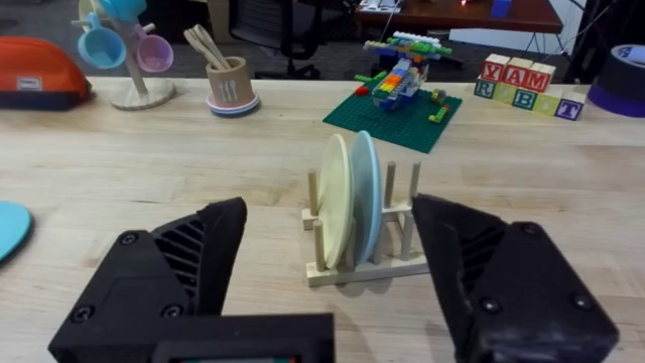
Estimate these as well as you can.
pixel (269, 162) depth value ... 466 millimeters
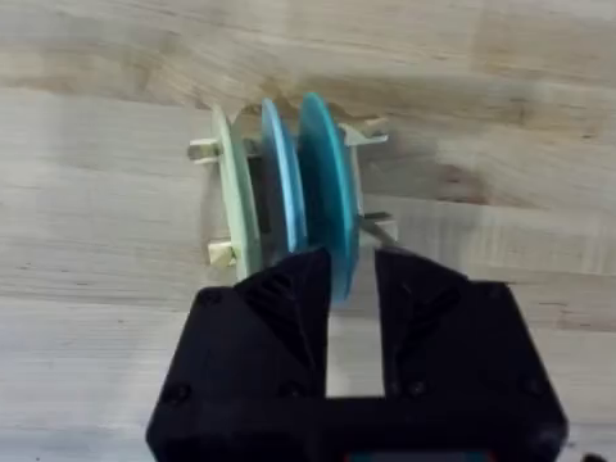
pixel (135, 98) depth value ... 309 millimeters
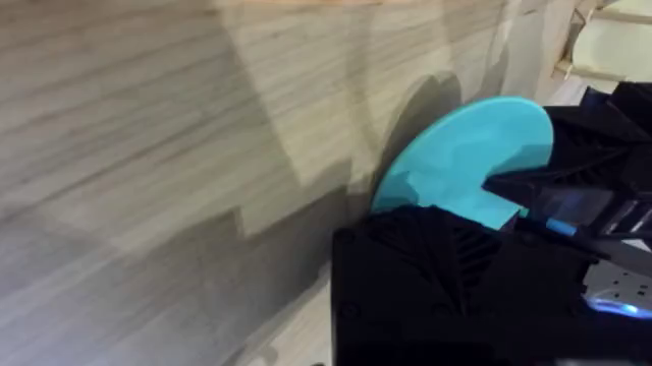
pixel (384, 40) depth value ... 142 millimeters
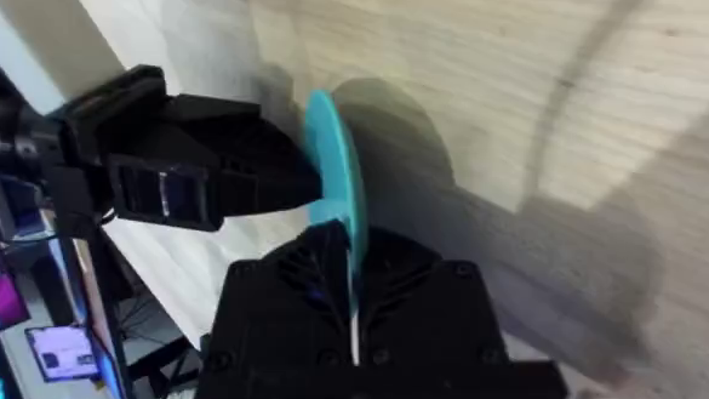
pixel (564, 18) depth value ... 146 millimeters
